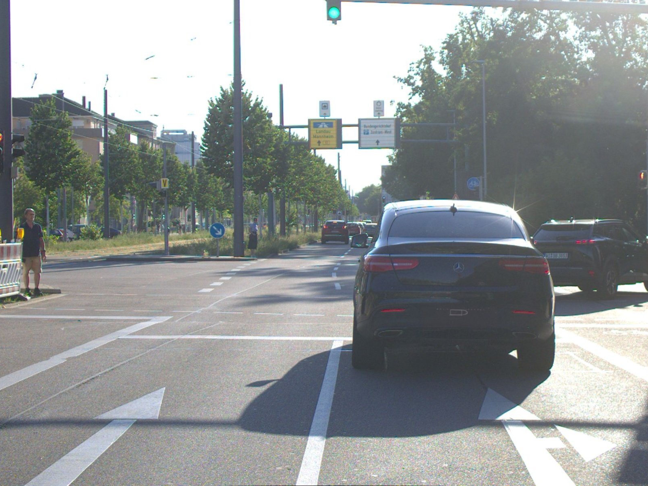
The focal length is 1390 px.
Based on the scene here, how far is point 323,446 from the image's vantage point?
941cm

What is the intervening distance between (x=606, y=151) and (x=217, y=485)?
5678 centimetres

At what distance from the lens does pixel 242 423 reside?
10.5 meters

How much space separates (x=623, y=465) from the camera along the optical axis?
8.81 m

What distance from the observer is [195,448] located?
369 inches

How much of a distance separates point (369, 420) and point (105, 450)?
7.63ft

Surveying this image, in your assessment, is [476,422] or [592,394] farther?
[592,394]

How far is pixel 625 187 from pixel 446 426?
60.5m

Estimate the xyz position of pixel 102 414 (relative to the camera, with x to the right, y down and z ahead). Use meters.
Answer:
(-1.77, 1.36, 11.07)

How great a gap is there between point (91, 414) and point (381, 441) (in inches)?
101

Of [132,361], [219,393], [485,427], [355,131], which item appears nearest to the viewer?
[485,427]

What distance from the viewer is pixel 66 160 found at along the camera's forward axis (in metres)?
72.0

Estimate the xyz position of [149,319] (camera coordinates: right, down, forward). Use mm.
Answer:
(-2705, 1181, 21493)

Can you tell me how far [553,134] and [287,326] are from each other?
48254 mm

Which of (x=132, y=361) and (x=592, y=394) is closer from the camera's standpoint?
(x=592, y=394)

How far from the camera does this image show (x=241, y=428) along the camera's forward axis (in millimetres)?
10312

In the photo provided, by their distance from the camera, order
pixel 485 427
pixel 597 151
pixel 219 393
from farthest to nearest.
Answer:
1. pixel 597 151
2. pixel 219 393
3. pixel 485 427

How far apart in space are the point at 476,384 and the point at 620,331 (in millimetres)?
7277

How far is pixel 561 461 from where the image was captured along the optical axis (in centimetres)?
889

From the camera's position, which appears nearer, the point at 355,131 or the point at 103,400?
the point at 103,400

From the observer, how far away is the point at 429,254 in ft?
42.4

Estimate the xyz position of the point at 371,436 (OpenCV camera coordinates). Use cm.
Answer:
(33, 136, 977)

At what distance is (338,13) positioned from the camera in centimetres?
2487
